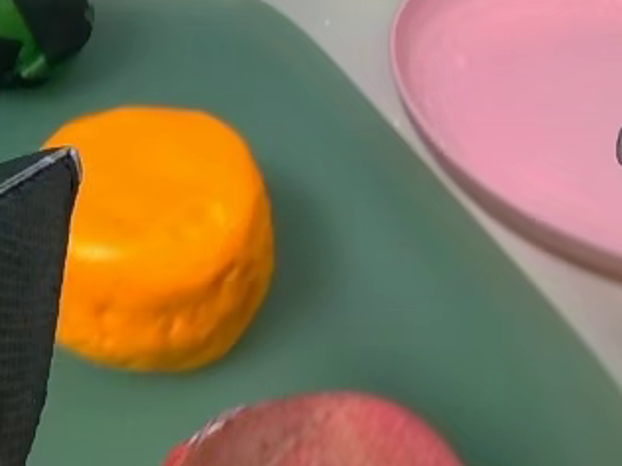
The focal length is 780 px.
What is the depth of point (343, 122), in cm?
29.7
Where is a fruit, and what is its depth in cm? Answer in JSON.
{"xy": [172, 242], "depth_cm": 18.4}
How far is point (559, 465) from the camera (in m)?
0.200
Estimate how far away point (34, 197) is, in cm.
8.7
